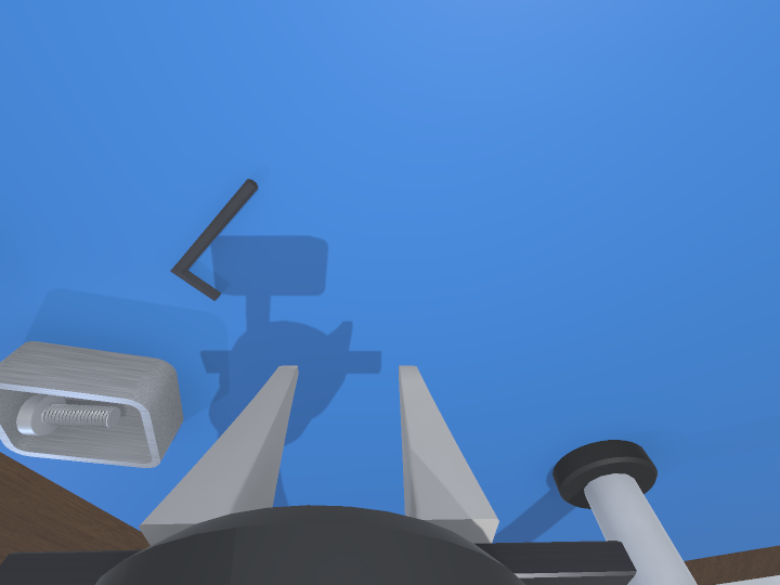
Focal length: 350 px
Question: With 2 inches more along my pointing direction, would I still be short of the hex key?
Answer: yep

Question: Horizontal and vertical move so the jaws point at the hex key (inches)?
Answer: left: 3.5 inches, up: 0.4 inches

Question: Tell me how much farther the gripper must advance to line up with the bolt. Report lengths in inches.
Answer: 3.6 inches

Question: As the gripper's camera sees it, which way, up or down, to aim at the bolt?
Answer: down

